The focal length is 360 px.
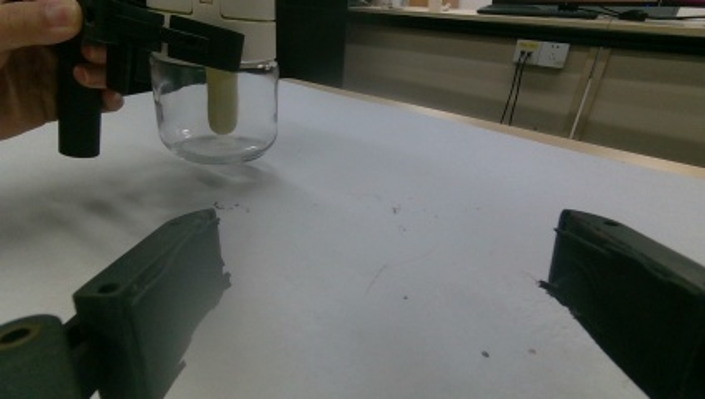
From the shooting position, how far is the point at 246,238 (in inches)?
9.14

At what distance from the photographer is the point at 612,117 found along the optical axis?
124.3 centimetres

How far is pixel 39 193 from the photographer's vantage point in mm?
276

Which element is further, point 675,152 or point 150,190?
point 675,152

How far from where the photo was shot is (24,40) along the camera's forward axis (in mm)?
184

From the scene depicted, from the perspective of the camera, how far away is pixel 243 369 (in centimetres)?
15.3

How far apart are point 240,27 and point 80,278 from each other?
0.569 ft

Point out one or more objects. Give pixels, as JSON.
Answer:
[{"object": "cream-lidded glass jar", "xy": [218, 117]}]

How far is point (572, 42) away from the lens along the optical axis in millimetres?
1226

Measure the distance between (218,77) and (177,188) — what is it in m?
0.104

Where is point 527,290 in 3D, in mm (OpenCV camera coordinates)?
(96, 50, 197)

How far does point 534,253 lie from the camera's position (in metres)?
0.225

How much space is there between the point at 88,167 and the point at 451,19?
141.6cm

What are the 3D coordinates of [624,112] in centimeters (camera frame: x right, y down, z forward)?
(92.3, -29.5, 121.5)

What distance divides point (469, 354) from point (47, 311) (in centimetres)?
20.5

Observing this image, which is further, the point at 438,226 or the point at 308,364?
the point at 438,226

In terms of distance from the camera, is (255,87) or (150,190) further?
(150,190)

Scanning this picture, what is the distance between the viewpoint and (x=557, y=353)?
16.3cm
